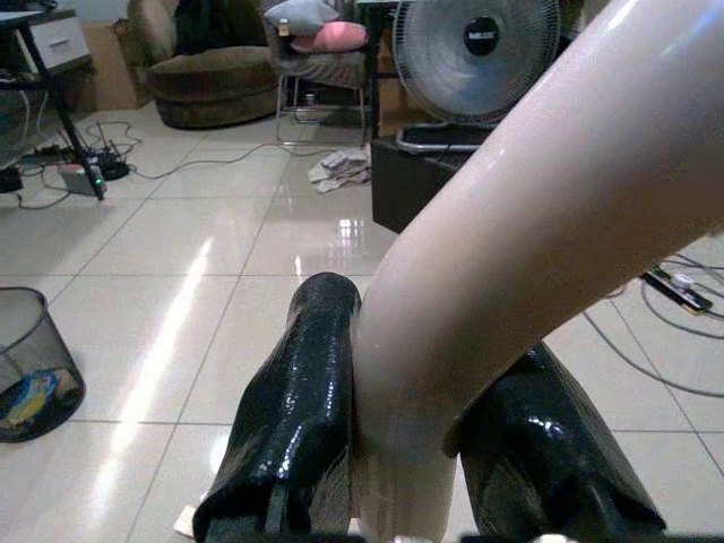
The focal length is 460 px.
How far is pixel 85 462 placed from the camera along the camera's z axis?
90.5cm

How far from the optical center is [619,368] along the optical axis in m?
1.033

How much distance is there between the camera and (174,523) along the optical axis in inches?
31.66

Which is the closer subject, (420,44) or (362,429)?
(362,429)

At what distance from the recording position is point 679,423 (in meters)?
0.915

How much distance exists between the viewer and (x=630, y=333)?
3.669 ft

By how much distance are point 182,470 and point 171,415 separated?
0.457ft

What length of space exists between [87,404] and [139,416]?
5.40 inches

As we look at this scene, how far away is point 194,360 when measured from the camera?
3.639 ft

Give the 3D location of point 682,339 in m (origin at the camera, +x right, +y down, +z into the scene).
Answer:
(0.762, 0.166, 1.089)

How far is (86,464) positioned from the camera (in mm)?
903

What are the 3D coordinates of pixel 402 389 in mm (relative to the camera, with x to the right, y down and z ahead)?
(5, 16, 63)

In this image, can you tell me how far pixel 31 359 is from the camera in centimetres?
88.0

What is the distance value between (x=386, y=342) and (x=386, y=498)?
3.1cm

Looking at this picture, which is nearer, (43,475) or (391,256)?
(391,256)

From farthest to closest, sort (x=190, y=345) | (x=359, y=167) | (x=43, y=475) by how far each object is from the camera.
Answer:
(x=359, y=167) > (x=190, y=345) > (x=43, y=475)

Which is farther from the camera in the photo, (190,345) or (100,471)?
(190,345)

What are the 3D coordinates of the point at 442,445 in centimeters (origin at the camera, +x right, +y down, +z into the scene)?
(1.3, 2.8, 7.2)

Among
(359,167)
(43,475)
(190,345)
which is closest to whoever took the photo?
(43,475)

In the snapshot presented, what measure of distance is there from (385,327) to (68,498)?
1.042 m

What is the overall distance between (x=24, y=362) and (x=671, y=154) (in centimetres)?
107.4

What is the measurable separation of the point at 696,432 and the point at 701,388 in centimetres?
12.5

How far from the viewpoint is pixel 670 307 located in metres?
1.185
